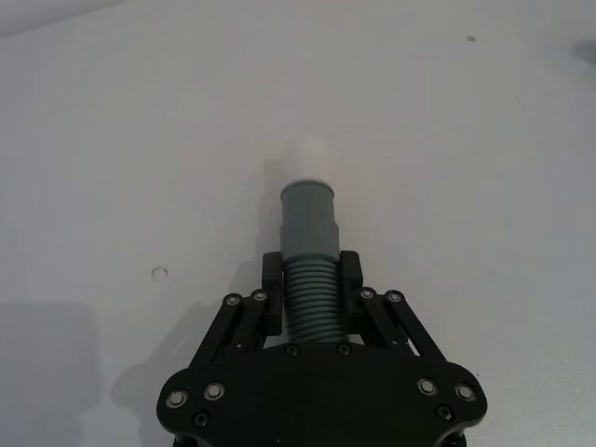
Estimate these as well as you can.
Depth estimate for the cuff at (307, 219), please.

It's roughly 7 in from the lens.

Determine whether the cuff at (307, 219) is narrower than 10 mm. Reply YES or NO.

NO.

